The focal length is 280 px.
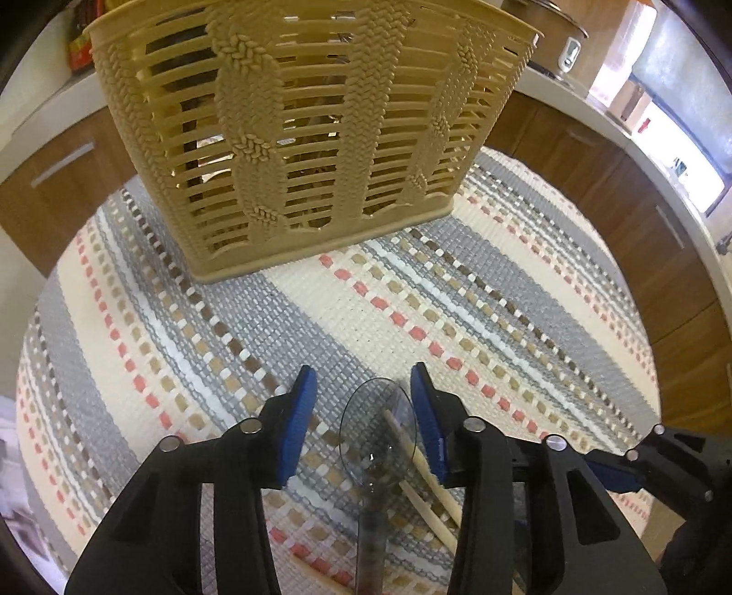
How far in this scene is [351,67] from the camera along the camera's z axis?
0.228ft

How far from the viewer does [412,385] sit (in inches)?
4.60

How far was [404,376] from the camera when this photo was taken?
136 mm

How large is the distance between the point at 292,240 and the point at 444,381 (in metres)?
0.108

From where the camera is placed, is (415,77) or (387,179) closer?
(415,77)

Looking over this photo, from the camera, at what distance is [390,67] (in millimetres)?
73

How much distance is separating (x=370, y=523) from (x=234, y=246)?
0.149m

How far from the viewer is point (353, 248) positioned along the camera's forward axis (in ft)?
0.540

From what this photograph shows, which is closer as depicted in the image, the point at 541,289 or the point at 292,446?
the point at 292,446

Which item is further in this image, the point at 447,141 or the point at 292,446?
the point at 447,141

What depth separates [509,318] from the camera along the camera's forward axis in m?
0.160

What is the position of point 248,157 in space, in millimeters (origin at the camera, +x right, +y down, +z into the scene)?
(-44, -54, 88)

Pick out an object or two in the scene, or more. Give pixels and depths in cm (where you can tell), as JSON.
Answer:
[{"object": "clear plastic spoon", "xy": [377, 420]}, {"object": "striped woven mat", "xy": [503, 320], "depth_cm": 15.8}, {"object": "beige slotted basket", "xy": [316, 128], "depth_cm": 8.9}]

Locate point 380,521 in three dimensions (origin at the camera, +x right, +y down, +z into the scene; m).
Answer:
(0.007, 0.101, 0.101)

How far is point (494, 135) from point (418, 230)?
39.9 centimetres

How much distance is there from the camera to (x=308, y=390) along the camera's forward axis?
0.349 ft

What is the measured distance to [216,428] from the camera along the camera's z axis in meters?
0.109

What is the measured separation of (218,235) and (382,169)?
0.277ft
